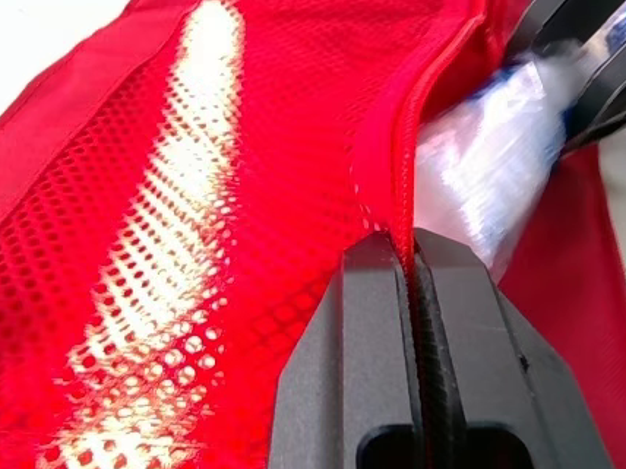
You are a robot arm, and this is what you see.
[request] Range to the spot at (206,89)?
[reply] 16.2 cm
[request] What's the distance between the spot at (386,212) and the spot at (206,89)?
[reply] 8.6 cm
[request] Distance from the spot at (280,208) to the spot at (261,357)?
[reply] 3.5 cm
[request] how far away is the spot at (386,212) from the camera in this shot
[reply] 9.7 cm
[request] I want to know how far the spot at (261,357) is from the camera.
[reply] 10.9 cm
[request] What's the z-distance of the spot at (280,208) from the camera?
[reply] 13.0 cm
